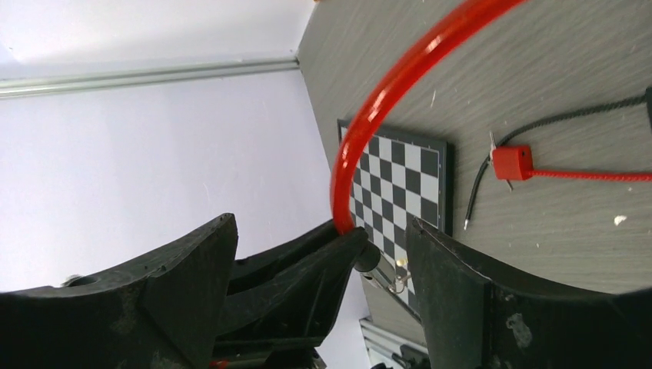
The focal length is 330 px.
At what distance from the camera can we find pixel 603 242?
280mm

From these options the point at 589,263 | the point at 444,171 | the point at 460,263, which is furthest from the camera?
the point at 444,171

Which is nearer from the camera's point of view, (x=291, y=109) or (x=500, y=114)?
(x=500, y=114)

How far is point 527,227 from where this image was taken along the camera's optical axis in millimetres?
346

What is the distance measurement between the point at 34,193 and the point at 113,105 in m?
0.250

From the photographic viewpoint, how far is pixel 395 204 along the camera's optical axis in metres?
0.539

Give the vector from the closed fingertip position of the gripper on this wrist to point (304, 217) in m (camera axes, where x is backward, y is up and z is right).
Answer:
(-0.725, -0.066, -0.059)

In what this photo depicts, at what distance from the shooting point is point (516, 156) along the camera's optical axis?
1.048 feet

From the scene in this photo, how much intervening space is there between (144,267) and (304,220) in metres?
0.790

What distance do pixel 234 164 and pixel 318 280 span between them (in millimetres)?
679

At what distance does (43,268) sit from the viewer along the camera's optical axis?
2.227 ft

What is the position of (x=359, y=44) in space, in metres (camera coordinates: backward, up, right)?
(-0.576, 0.246, 0.055)

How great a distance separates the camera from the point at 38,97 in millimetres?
736

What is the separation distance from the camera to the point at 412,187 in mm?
487

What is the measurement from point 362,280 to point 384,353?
171 mm

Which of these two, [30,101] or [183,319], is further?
[30,101]

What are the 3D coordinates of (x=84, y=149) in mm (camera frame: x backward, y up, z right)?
(-744, 82, -551)

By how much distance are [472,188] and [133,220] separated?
27.95 inches

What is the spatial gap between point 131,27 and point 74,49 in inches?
5.27

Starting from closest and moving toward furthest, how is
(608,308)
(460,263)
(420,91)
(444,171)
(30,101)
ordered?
(608,308)
(460,263)
(444,171)
(420,91)
(30,101)

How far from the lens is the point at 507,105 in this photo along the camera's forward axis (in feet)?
1.105

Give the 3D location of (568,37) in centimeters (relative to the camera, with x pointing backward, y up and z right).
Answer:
(-27.1, 12.2, 19.9)

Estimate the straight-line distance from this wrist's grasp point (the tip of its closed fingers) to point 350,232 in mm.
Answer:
85

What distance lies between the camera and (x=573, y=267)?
30.9cm

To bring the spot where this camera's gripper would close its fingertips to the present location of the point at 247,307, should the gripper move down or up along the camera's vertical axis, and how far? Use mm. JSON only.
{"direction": "down", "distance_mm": 51}

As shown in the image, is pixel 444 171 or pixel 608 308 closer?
pixel 608 308

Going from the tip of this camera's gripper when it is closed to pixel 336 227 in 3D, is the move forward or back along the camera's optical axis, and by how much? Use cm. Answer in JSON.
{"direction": "forward", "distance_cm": 8.0}
